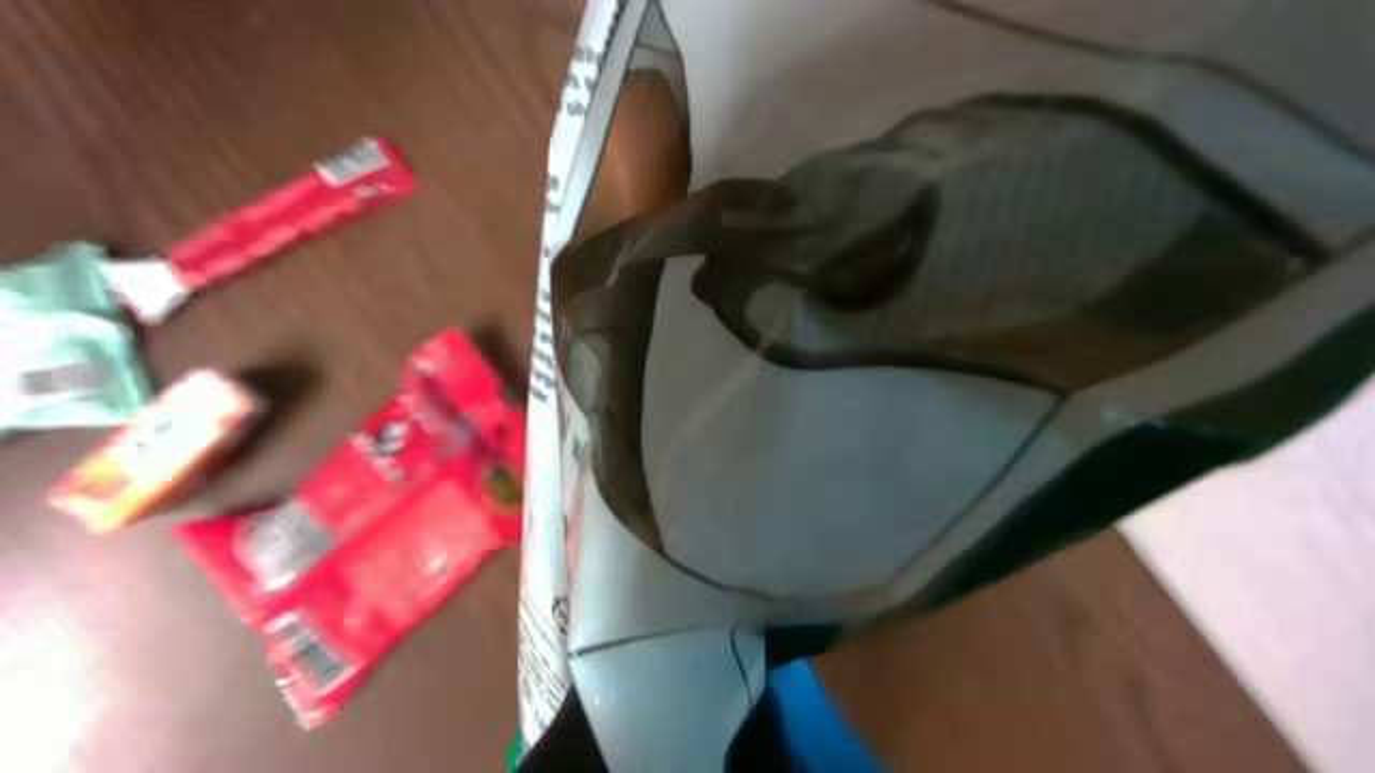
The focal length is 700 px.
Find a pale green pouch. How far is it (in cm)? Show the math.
Pixel: (74, 383)
Edges: (61, 246), (76, 426)
Size in the image = sqrt((76 - 61)^2 + (426 - 246)^2) = 181 px
Actual size ≈ 8.3 cm
Distance from the camera = focal length * actual size / size in the image = 700 * 8.3 / 181 = 32.1 cm
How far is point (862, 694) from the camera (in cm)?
42.9
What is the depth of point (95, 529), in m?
0.319
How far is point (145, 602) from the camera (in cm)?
32.1
